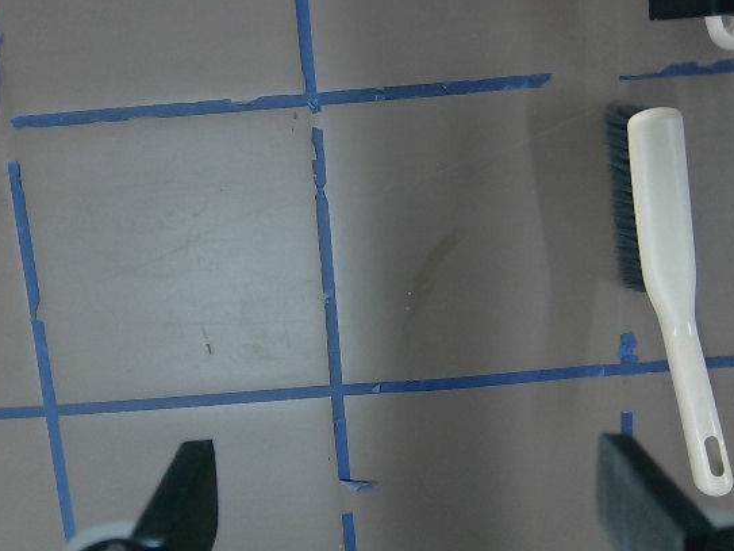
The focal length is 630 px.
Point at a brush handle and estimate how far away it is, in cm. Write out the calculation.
Position in the image: (654, 130)
Edge pixels: (650, 110), (703, 492)
Apparent size = √((703 - 650)² + (492 - 110)²) = 386 px
Real size ≈ 27.5 cm
Distance from the camera = focal length · real size / apparent size = 630 · 27.5 / 386 = 44.9 cm
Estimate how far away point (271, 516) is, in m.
0.56
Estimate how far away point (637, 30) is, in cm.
47.2
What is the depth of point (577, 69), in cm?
47.9
